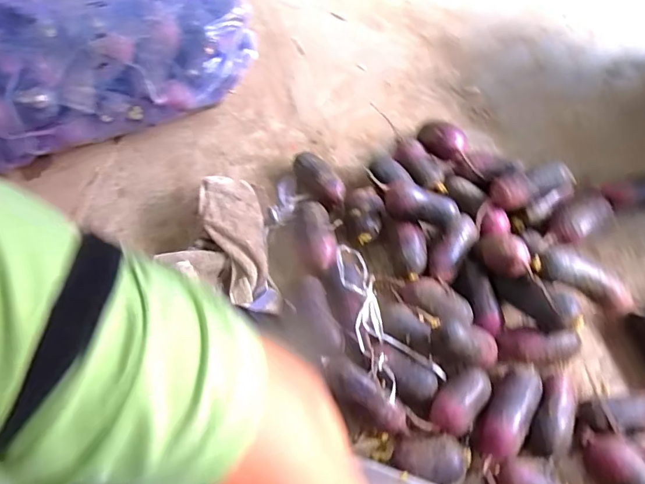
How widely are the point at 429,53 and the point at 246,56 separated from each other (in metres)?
0.40

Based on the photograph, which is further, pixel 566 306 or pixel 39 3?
pixel 39 3

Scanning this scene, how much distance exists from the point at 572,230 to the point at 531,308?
0.555 feet

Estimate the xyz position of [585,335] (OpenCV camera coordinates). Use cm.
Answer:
(42.0, 14.9, 72.9)

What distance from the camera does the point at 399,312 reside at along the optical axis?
0.70 meters

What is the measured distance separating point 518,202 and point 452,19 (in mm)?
601

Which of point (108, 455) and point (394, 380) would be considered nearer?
point (108, 455)

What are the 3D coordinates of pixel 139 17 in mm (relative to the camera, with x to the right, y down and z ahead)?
(-333, -408, 829)

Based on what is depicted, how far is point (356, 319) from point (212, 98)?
21.00 inches

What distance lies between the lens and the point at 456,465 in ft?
1.95

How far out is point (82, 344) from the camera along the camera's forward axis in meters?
0.14

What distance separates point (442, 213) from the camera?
73.2 centimetres

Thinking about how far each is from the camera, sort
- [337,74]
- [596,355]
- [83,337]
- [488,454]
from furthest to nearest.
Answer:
[337,74], [596,355], [488,454], [83,337]

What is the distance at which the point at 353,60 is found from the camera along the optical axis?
41.72 inches

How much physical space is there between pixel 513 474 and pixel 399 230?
384 mm

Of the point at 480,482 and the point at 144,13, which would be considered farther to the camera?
the point at 144,13

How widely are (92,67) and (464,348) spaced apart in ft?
2.56

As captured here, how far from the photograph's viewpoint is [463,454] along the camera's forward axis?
0.60 metres

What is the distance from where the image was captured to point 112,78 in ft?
2.71

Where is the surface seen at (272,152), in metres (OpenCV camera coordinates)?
(-0.102, -0.184, 0.937)

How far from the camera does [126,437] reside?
0.15 metres

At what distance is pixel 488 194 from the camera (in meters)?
0.79

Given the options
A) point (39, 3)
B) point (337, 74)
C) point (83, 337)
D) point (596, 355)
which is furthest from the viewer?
point (337, 74)
